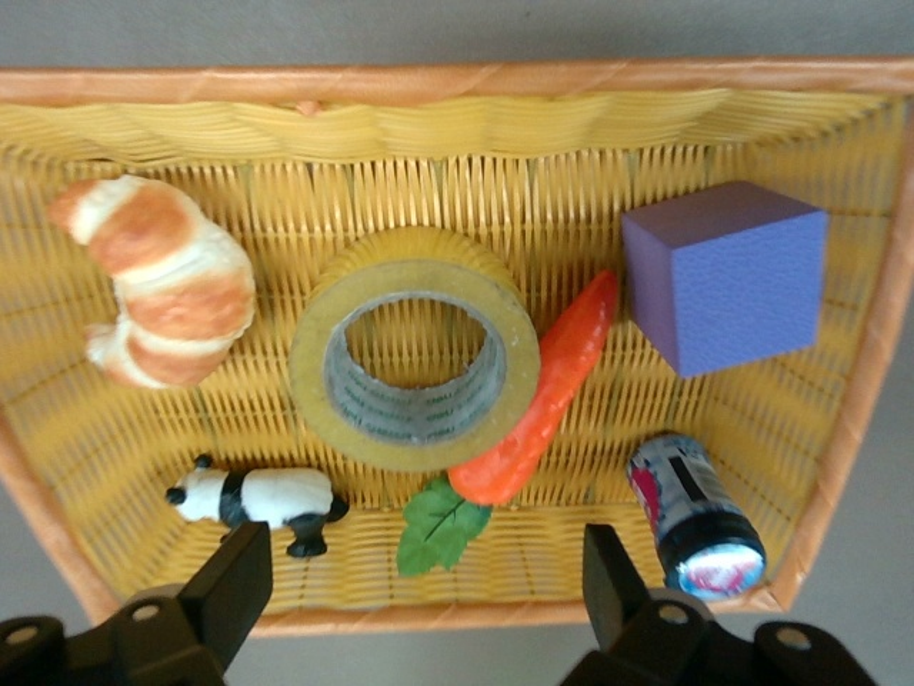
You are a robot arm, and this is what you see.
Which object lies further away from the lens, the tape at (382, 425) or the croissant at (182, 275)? The tape
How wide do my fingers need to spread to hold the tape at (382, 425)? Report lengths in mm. 107 millimeters
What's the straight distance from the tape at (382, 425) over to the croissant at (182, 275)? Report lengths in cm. 11.2 centimeters
